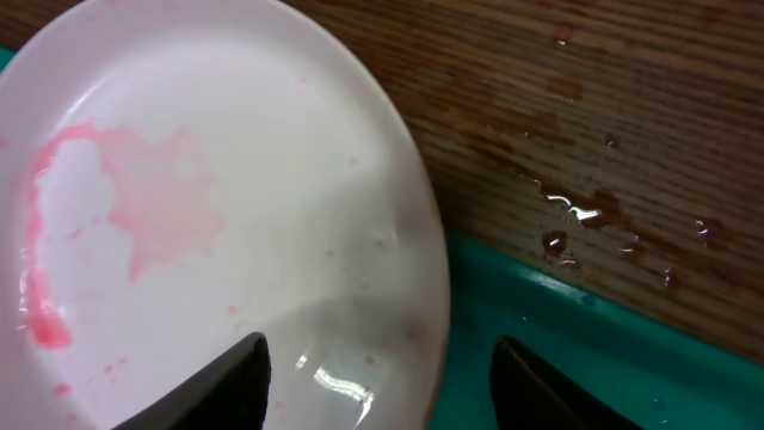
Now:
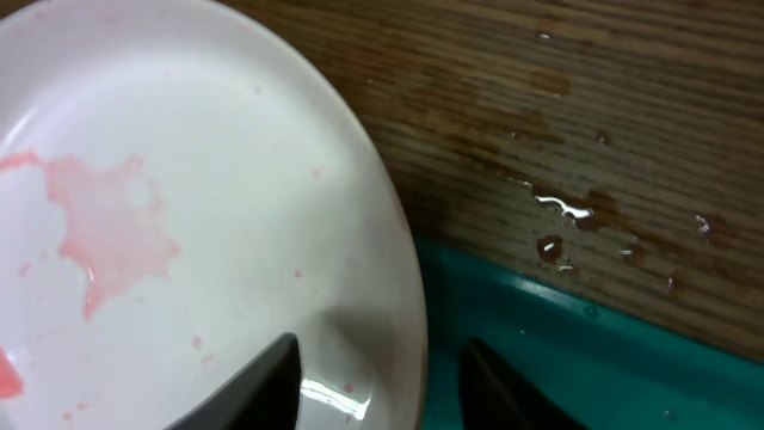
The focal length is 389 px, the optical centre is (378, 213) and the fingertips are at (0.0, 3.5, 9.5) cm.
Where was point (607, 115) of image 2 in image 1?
[616, 120]
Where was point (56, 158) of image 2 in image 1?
[110, 129]
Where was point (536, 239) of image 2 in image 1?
[542, 233]
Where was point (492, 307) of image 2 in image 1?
[496, 292]
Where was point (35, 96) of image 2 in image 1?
[97, 72]
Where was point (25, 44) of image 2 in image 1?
[94, 25]
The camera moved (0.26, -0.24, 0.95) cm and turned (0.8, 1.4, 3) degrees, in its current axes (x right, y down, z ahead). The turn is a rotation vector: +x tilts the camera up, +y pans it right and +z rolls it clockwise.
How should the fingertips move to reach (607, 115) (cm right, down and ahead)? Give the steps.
Same point in image 1: (616, 120)
Lens distortion: small, but the point shifts too little to triangulate reliably
Depth ≈ 12.0 cm
Right of the camera = (x − centre x) × depth / focal length = (607 − 378) × 12.0 / 389 = 7.1 cm
Down from the camera = (y − centre y) × depth / focal length = (115 − 213) × 12.0 / 389 = -3.0 cm
From the fingertips = (right, down, depth) − fingertips = (7.1, -3.0, 12.0) − (0.0, 3.5, 9.5) = (7.1, -6.5, 2.5) cm
Would closing now pinch that exact spot? no
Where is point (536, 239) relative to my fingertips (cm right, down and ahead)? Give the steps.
Same point in image 1: (542, 233)
Lens distortion: small
Without the rotation = (542, 233) rotated by (-0.8, -1.4, -3) degrees = (532, 230)
Disparity in y = 230 − 239 = -9 px, too small to triangulate
Depth ≈ 11.8 cm
Right of the camera = (x − centre x) × depth / focal length = (536 − 378) × 11.8 / 389 = 4.8 cm
Down from the camera = (y − centre y) × depth / focal length = (239 − 213) × 11.8 / 389 = 0.8 cm
From the fingertips = (right, down, depth) − fingertips = (4.8, 0.8, 11.8) − (0.0, 3.5, 9.5) = (4.8, -2.7, 2.3) cm
Would closing now pinch that exact spot? no
